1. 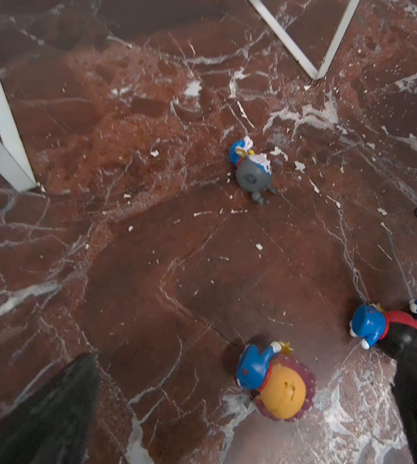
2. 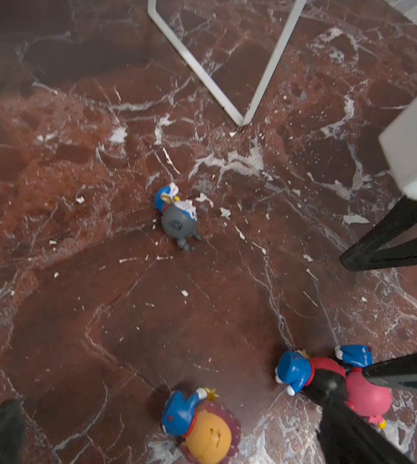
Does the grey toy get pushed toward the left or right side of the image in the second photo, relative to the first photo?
Left.
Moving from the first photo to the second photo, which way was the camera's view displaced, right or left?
Right.
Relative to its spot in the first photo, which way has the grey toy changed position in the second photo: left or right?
Left.
